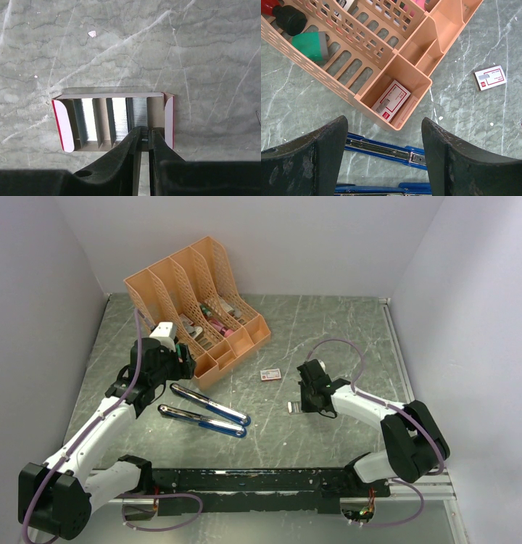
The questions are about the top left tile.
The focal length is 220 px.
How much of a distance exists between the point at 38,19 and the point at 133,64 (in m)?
0.06

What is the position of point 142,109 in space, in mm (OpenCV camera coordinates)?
(8, 8, 145)

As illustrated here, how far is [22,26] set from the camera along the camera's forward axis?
139 mm

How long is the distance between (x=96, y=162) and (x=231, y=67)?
0.09 meters

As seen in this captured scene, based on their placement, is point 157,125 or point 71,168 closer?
point 157,125

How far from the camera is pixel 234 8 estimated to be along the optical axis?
0.12m

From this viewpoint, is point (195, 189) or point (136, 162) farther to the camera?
point (136, 162)

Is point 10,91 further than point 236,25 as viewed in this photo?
Yes

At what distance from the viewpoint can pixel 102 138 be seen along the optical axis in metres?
0.16

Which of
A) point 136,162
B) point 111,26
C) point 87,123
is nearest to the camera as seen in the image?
point 136,162

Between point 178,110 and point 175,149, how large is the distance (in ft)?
0.10

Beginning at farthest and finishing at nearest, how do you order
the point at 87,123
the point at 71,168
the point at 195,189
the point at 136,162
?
the point at 71,168 → the point at 87,123 → the point at 136,162 → the point at 195,189

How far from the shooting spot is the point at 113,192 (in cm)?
5.1

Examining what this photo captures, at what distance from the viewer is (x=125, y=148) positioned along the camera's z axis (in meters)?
0.10

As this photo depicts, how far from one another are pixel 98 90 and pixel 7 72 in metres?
0.06

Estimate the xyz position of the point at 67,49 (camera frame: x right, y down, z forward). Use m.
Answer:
(-0.037, -0.029, 0.140)

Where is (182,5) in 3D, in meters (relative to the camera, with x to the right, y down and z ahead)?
(0.029, -0.051, 0.120)

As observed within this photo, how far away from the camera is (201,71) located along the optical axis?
0.13 metres

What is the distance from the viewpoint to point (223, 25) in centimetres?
12.0

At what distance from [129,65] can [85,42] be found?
0.03m

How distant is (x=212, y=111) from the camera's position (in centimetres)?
13.9

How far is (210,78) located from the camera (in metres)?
0.13

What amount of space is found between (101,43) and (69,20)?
0.02 m
